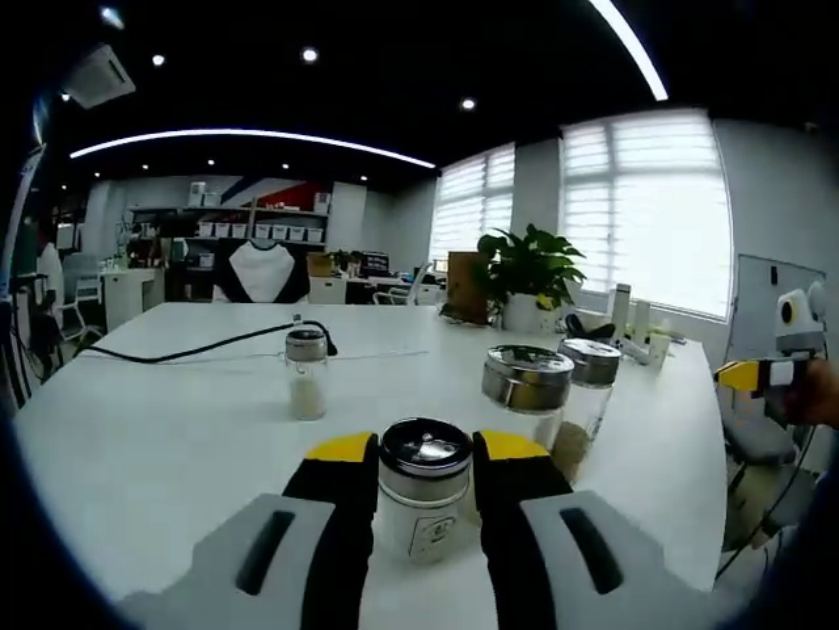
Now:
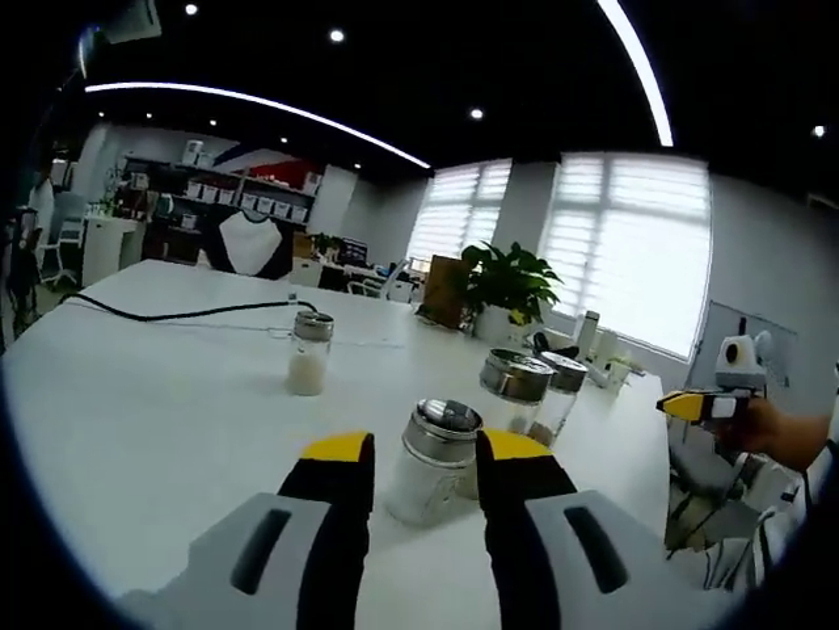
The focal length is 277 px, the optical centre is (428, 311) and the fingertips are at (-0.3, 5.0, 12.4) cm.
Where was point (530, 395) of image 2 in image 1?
[545, 403]
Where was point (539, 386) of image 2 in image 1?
[556, 389]
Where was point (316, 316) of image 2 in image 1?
[307, 335]
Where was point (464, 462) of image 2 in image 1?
[456, 496]
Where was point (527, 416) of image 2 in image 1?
[549, 424]
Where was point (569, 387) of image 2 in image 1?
[602, 380]
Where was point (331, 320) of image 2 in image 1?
[321, 336]
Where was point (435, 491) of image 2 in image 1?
[422, 531]
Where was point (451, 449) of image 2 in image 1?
[437, 485]
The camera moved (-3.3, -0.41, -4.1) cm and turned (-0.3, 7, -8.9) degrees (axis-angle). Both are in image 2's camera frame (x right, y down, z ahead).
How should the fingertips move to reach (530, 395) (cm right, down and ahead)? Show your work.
Same point in image 1: (545, 403)
Lens distortion: small
Without the rotation = (545, 403) rotated by (0.3, -7, 8.9) degrees = (492, 412)
Parallax in x = 492 - 530 = -38 px
Pixels from centre = 492 - 428 = 64 px
Depth = (focal length * move right - pixels from centre * move ahead) / parallax = (277 * (-3.3) - 64 * (-4.1)) / (-38) = (-914.1 - (-262.4)) / (-38) = -651.7 / (-38) = 17.2 cm
Right of the camera ~ 6.9 cm
Down from the camera ~ 5.7 cm
From the fingertips = (right, down, depth) - fingertips = (6.9, 5.7, 17.2) - (-0.3, 5.0, 12.4) = (7.2, 0.7, 4.8) cm
Between the fingers? no
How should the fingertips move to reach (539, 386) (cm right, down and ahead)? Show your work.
Same point in image 1: (556, 389)
Lens distortion: small
Without the rotation = (556, 389) rotated by (0.3, -7, 8.9) degrees = (504, 399)
Parallax in x = 504 - 539 = -35 px
Pixels from centre = 504 - 428 = 76 px
Depth = (focal length * move right - pixels from centre * move ahead) / parallax = (277 * (-3.3) - 76 * (-4.1)) / (-35) = (-914.1 - (-311.6)) / (-35) = -602.5 / (-35) = 17.2 cm
Right of the camera ~ 7.5 cm
Down from the camera ~ 5.0 cm
From the fingertips = (right, down, depth) - fingertips = (7.5, 5.0, 17.2) - (-0.3, 5.0, 12.4) = (7.8, 0.0, 4.8) cm
Between the fingers? no
